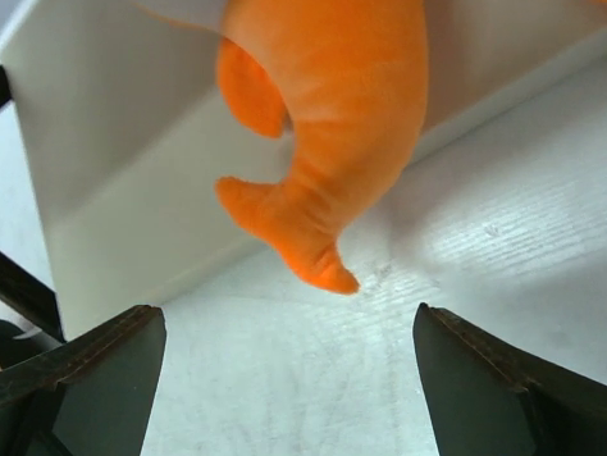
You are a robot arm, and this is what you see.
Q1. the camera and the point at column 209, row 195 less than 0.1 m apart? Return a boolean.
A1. false

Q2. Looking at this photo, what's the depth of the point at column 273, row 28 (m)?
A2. Roughly 0.174 m from the viewpoint.

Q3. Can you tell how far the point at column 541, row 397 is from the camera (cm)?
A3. Its depth is about 7.9 cm.

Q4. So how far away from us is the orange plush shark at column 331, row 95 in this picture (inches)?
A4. Maybe 6.8 in.

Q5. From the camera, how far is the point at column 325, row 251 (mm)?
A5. It's 194 mm away.

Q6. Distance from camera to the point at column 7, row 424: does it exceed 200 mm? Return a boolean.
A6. false

